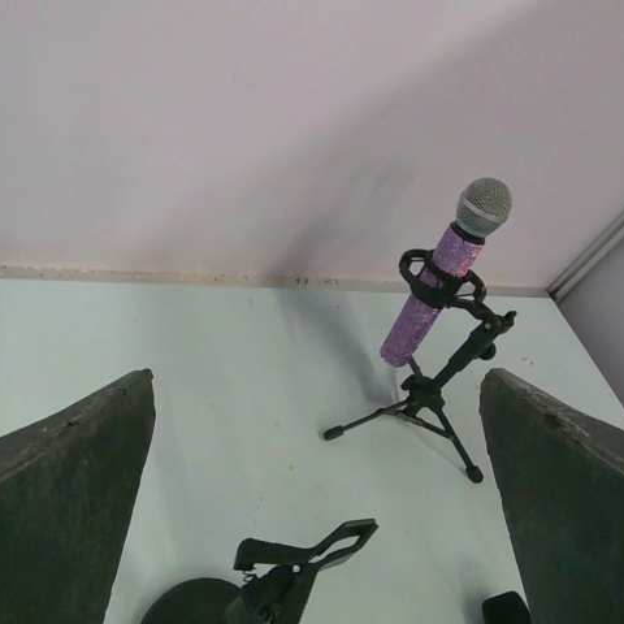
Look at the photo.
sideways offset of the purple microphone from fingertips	15.7 centimeters to the right
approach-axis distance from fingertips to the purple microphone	34.3 centimeters
